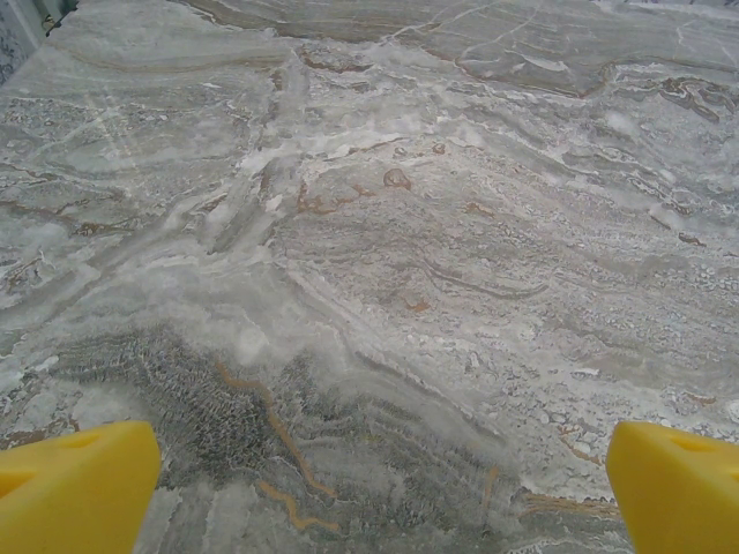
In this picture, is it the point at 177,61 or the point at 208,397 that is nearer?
the point at 208,397

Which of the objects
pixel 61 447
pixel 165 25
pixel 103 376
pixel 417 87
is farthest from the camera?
pixel 165 25

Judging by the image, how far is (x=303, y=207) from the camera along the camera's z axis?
0.214 m

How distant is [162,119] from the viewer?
0.829 ft

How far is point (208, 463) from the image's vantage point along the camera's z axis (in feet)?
0.471

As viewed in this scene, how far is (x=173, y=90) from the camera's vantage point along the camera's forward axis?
271mm

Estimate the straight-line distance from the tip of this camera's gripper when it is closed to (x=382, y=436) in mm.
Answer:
60

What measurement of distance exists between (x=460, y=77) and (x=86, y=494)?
28.5 cm

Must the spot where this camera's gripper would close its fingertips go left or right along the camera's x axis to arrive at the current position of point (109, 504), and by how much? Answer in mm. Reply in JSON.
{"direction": "left", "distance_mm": 48}

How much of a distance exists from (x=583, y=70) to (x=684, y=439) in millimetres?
281

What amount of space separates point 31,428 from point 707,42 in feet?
1.467

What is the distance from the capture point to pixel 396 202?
217mm

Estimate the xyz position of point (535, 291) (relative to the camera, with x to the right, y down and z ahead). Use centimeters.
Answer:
(6.6, 0.6, 18.7)

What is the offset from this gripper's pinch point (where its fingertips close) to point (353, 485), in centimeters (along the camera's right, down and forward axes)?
(-0.8, 3.0, 4.8)

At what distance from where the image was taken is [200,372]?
162 mm

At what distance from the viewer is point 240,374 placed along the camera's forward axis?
162mm

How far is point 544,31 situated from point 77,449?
36.7 cm

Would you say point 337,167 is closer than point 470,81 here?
Yes

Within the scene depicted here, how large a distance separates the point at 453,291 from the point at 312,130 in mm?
126

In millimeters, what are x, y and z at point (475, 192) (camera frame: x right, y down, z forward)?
(49, -42, 222)

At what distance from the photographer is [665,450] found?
0.075 m

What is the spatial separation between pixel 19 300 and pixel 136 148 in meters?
0.099

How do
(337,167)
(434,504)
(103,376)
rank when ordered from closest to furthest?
(434,504) → (103,376) → (337,167)

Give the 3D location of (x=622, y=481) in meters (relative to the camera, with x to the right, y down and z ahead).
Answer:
(0.049, 0.040, 0.088)

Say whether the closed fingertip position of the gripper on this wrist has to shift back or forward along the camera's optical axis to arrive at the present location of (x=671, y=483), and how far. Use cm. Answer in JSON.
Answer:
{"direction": "back", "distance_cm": 1.9}

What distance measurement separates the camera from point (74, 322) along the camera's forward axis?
6.82 inches

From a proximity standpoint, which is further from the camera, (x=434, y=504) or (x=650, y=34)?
(x=650, y=34)
